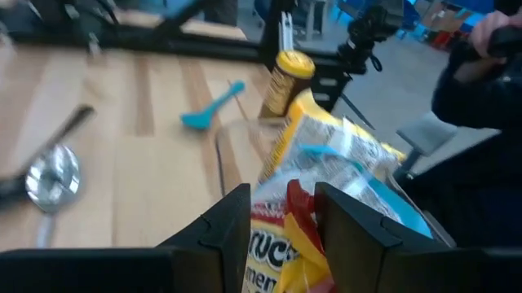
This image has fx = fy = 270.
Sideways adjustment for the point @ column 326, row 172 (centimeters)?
right 3 cm

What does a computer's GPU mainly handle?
Graphics and parallel calculations

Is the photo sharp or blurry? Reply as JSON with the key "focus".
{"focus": "blurry"}

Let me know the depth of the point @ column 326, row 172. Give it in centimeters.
approximately 16 cm

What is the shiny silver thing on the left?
It looks like a metal spoon.

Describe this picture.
A robot or hand-held gripper's dark fingers are at a colourful plastic packet beside a wooden table, with a spoon, a small blue utensil and a yellow-lidded container nearby.

